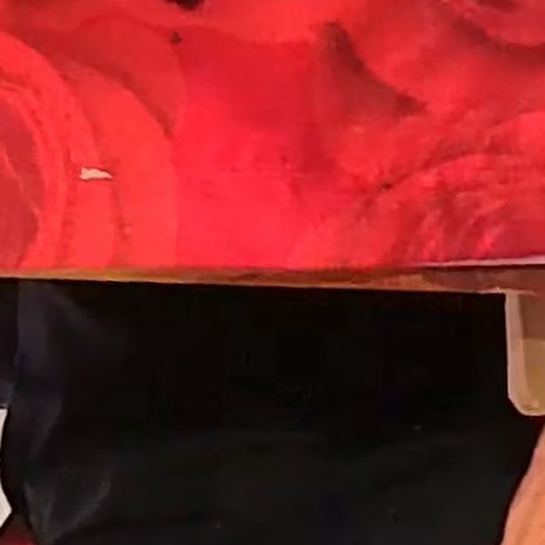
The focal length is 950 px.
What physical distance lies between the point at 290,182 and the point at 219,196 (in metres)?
0.016

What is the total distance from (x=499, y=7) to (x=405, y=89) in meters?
0.028

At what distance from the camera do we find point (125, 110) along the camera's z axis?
0.215 m

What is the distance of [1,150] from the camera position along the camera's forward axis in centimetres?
21.8

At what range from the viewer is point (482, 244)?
0.213 m

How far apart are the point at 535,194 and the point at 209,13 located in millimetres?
84

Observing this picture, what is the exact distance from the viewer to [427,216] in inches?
8.38

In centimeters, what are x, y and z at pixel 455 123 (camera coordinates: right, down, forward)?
(4.2, -3.4, 21.2)

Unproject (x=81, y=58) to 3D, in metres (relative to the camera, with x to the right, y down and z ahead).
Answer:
(-0.044, -0.049, 0.214)

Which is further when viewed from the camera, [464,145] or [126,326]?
[126,326]

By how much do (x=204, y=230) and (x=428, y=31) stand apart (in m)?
0.068

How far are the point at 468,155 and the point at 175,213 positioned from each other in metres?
0.068

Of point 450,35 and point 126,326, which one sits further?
point 126,326

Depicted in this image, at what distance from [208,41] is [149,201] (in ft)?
0.128

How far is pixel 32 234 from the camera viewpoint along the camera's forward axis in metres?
0.221

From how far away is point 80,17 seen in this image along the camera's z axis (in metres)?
0.213

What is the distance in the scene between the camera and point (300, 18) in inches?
8.25

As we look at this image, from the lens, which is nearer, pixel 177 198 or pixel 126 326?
pixel 177 198

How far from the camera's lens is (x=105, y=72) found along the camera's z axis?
0.215 metres

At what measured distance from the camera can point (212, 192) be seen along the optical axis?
0.216 metres

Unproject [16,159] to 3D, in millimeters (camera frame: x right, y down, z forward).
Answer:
(-59, -26, 218)
